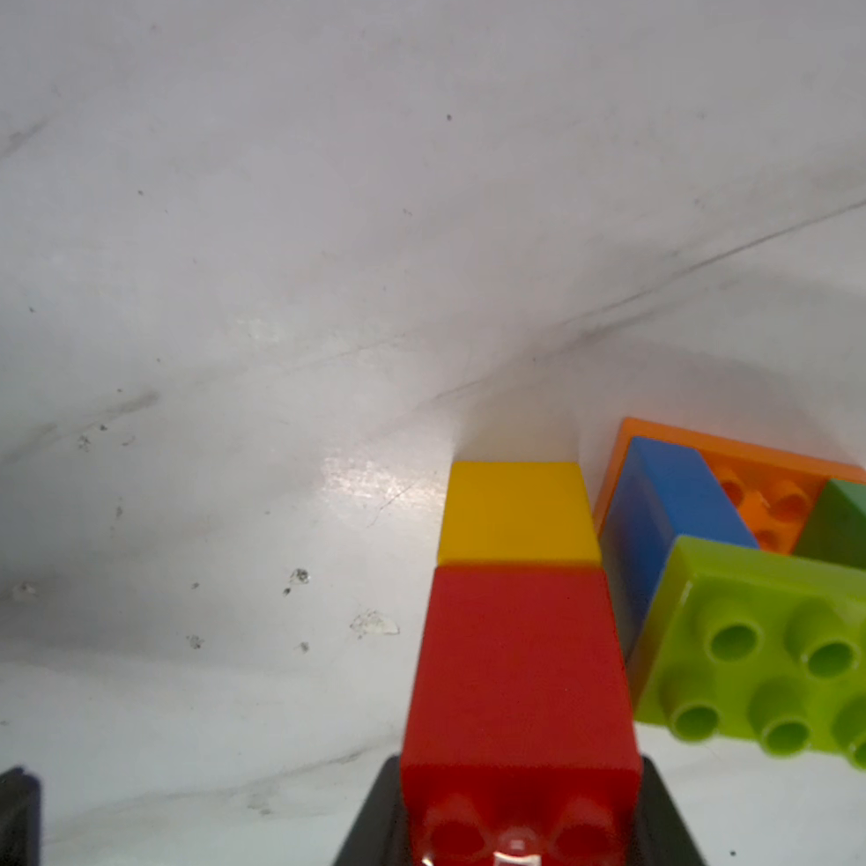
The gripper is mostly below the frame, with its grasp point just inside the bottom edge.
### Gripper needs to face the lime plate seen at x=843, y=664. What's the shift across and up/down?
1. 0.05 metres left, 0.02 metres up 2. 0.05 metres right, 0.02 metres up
2.

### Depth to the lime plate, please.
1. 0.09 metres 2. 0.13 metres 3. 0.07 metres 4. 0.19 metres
1.

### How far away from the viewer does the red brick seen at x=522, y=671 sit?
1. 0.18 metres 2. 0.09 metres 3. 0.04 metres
2.

